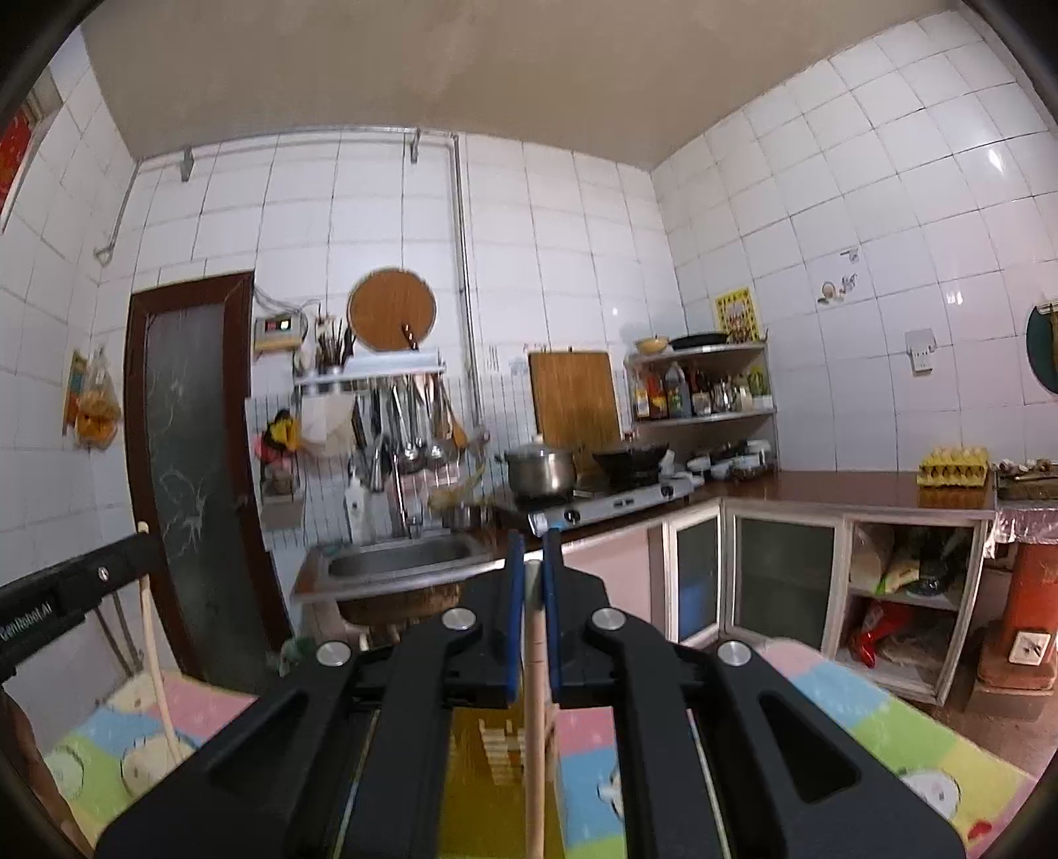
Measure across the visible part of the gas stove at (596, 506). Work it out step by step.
Real size: about 63.5 cm
Edge pixels: (496, 513), (667, 502)
Size in pixels = sqrt((667 - 496)^2 + (513 - 502)^2) = 171 px
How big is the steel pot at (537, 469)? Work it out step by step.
Real size: about 23.6 cm
Edge pixels: (508, 478), (573, 463)
Size in pixels = sqrt((573 - 508)^2 + (478 - 463)^2) = 67 px
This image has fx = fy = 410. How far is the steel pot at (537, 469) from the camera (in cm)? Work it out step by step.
Distance from the camera = focal length * real size / size in pixels = 410 * 23.6 / 67 = 144.4 cm
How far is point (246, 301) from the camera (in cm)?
131.8
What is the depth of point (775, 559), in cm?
128.1
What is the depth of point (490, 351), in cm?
175.6
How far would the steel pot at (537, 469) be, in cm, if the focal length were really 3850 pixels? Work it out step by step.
Distance from the camera = focal length * real size / size in pixels = 3850 * 23.6 / 67 = 1356.1 cm
